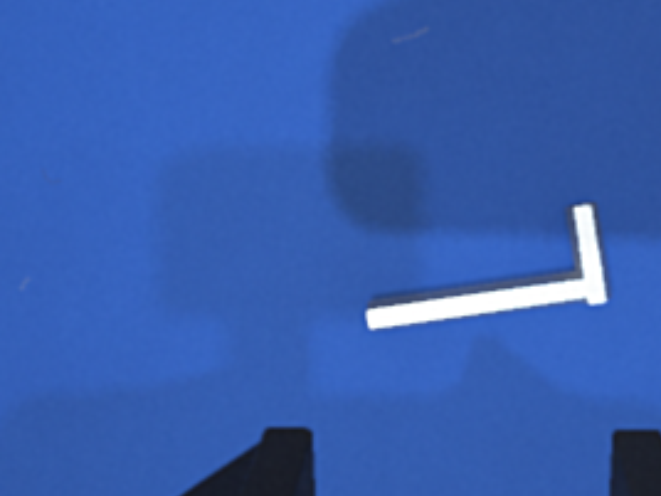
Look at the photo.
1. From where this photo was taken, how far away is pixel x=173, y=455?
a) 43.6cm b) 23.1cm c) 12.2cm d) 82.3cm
b
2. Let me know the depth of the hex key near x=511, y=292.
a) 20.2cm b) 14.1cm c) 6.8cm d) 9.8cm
a
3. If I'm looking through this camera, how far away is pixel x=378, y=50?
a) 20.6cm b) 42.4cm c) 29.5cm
a
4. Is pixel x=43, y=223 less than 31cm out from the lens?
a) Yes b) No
a
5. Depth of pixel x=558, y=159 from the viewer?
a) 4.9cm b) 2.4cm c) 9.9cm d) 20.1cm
d
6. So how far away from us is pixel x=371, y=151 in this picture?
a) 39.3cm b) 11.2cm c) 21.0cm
c
